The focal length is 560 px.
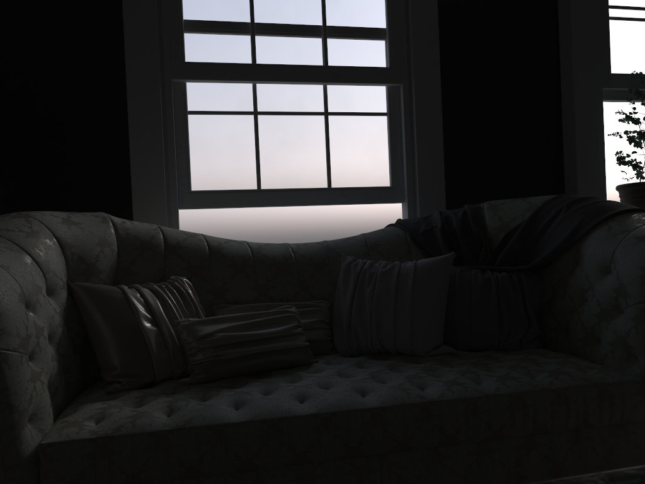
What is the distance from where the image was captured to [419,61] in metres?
3.40

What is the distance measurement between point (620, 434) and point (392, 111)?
87.1 inches

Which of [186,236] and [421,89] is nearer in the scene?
[186,236]

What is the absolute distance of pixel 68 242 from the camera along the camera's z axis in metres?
2.20

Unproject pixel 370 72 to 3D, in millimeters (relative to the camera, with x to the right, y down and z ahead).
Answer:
(286, -1090, 3363)

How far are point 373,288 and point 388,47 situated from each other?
1.70m

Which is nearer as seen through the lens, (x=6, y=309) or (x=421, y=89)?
(x=6, y=309)

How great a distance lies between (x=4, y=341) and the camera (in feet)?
5.12

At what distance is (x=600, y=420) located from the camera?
1928mm

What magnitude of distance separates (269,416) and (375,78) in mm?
2322

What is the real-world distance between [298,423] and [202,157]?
1960mm

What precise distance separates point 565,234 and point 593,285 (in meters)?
0.28

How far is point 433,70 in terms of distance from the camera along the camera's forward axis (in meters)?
3.42

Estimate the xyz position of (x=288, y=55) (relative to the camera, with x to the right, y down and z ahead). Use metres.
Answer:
(-0.20, -1.16, 3.28)

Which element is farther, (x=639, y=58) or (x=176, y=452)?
(x=639, y=58)

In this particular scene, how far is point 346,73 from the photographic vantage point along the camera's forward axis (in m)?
3.33

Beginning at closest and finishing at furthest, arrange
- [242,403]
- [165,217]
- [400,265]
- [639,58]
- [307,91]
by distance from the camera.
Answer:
[242,403]
[400,265]
[165,217]
[307,91]
[639,58]

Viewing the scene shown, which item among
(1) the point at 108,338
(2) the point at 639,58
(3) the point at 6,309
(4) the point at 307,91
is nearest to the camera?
(3) the point at 6,309

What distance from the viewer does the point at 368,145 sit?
11.3ft

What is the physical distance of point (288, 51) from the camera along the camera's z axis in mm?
3281

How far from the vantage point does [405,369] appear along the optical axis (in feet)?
7.12

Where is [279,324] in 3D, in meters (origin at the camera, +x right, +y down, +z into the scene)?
(-0.17, 0.29, 2.28)

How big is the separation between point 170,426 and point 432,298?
1233 millimetres
